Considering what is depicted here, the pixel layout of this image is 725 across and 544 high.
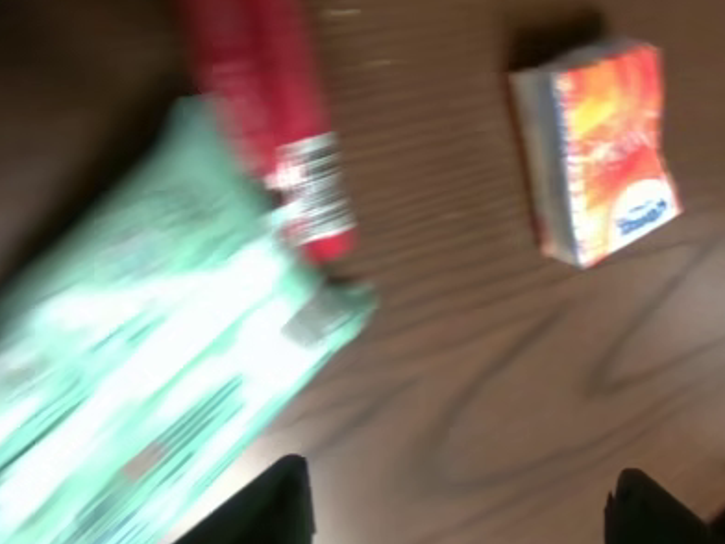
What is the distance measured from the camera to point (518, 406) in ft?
0.823

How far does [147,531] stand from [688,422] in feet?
0.922

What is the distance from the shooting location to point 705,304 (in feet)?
0.976

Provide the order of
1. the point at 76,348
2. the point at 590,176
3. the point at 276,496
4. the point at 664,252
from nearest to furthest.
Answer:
the point at 276,496, the point at 76,348, the point at 590,176, the point at 664,252

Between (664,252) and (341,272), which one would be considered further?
(664,252)

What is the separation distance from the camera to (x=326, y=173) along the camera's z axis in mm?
191

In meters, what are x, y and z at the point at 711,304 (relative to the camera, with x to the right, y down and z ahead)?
(0.188, 0.017, 0.299)

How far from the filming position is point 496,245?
0.747 ft

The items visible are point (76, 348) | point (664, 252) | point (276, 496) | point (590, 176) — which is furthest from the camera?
point (664, 252)

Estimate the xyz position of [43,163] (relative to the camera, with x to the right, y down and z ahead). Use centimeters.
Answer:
(-7.7, -2.6, 16.1)

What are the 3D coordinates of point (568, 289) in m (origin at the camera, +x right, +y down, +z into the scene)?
(0.089, 0.007, 0.249)

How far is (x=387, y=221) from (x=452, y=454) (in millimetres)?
101

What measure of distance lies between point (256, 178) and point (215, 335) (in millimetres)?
45

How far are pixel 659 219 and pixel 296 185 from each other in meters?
0.140

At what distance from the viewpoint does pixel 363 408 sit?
217 millimetres

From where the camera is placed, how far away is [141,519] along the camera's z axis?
0.168 meters

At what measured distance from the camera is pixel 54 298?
5.79 inches

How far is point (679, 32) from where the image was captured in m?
0.247

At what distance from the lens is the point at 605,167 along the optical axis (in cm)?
20.4

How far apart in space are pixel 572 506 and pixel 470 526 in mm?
63

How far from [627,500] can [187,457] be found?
0.122 meters

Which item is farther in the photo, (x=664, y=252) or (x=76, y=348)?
(x=664, y=252)
